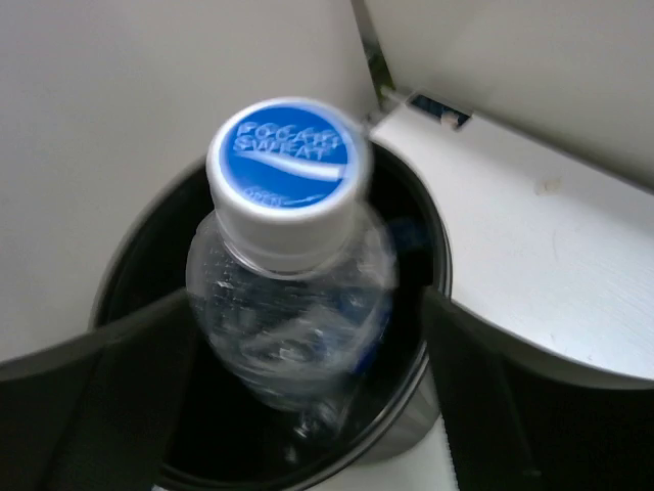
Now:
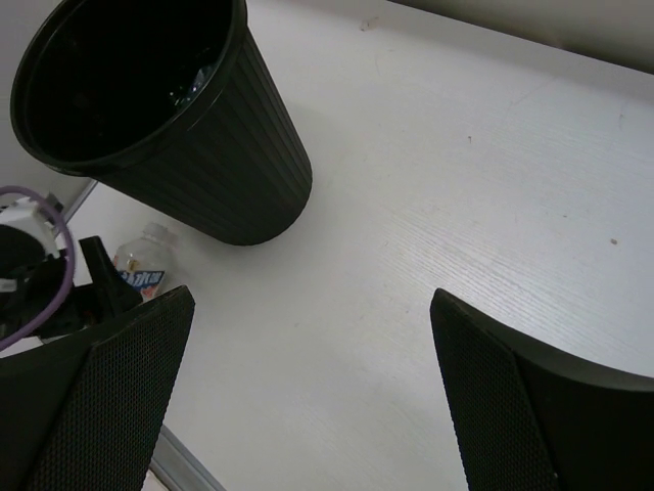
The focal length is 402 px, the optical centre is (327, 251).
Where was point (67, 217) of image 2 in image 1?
hidden
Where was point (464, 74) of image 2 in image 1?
out of view
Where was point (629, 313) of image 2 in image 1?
out of view
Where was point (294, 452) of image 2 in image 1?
out of view
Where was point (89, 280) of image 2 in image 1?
hidden
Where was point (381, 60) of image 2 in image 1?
[562, 241]
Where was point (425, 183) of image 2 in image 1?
hidden
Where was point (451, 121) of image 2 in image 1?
out of view
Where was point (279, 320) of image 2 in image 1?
out of view
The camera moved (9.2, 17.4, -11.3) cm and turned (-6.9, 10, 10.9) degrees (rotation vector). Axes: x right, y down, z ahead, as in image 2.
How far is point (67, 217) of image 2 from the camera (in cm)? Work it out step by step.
Same point in image 1: hidden, so can't triangulate
Depth ≈ 70.0 cm
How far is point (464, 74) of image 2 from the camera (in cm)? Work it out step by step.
Same point in image 1: out of view, so can't triangulate
Depth ≈ 54.9 cm
